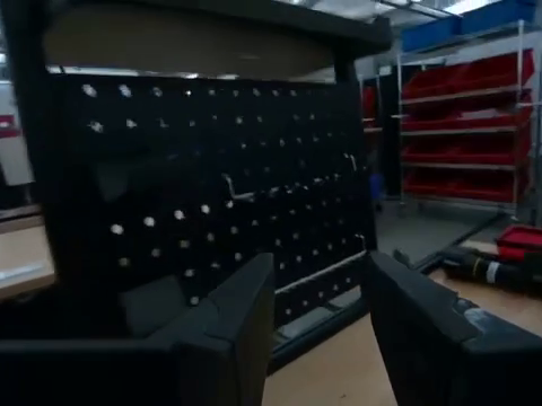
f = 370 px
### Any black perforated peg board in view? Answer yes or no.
Yes.

